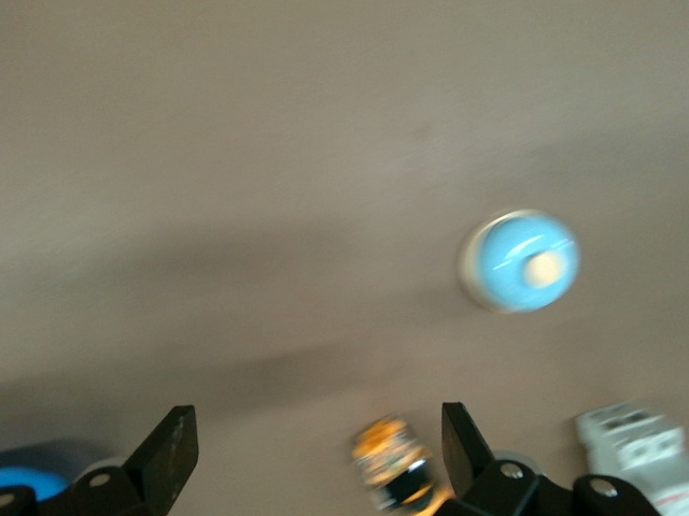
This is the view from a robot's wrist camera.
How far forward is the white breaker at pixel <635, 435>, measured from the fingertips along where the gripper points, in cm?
8.4 cm
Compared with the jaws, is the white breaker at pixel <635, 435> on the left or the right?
right
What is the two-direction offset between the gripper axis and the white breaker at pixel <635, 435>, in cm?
19.1 cm right and 6.0 cm down
